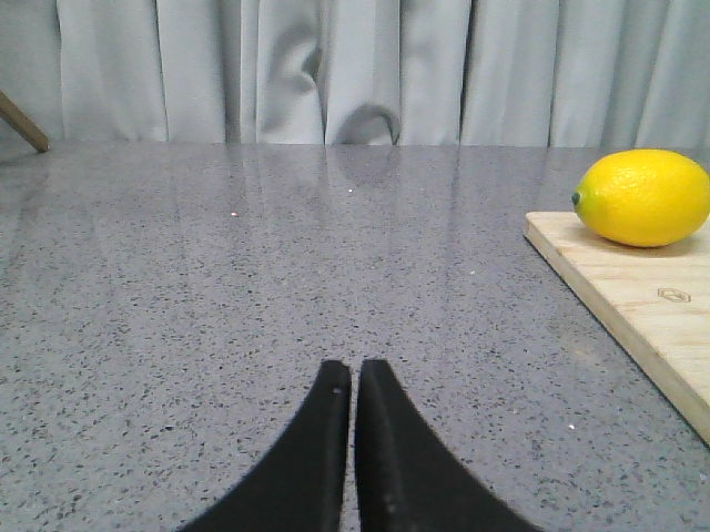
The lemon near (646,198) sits 13.4 inches from the camera.
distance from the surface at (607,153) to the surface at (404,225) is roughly 15.2 inches
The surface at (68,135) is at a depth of 27.6 inches.
